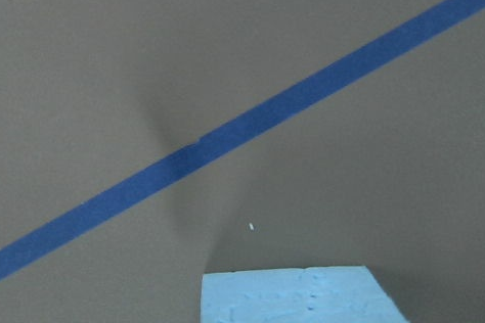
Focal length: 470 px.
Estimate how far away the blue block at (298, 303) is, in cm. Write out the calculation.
Physical size ≈ 6.1 cm
Edges: (202, 303), (392, 303)
Size in the image = 392 − 202 = 190 px
Distance = focal length × physical size / size in the image = 470 × 6.1 / 190 = 15.1 cm
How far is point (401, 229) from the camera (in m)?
0.183
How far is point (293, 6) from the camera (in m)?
0.177
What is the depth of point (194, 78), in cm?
17.6
